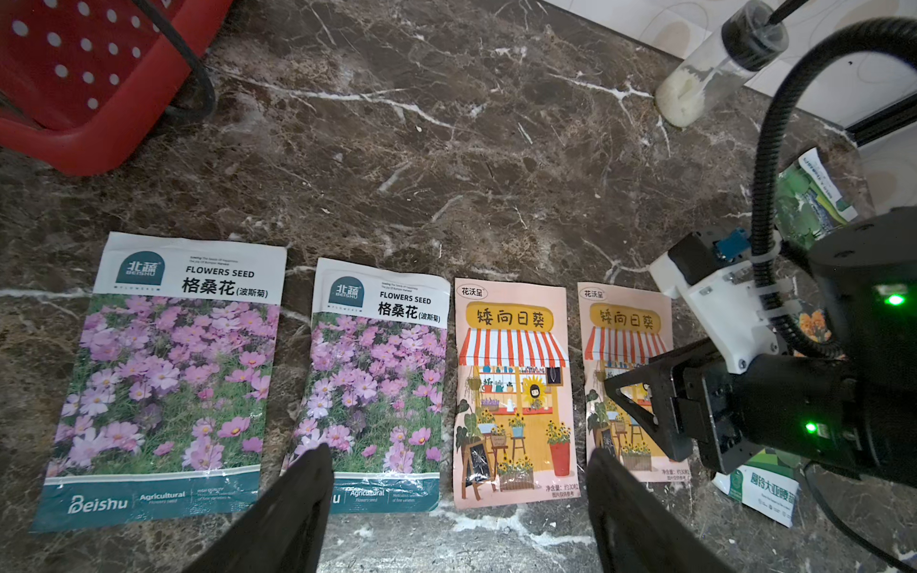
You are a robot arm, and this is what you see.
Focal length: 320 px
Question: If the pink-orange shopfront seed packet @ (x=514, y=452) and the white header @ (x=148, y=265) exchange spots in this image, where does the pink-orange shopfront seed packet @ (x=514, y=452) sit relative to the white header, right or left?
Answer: Left

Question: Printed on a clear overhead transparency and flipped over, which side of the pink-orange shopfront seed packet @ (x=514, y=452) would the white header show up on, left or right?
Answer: Right

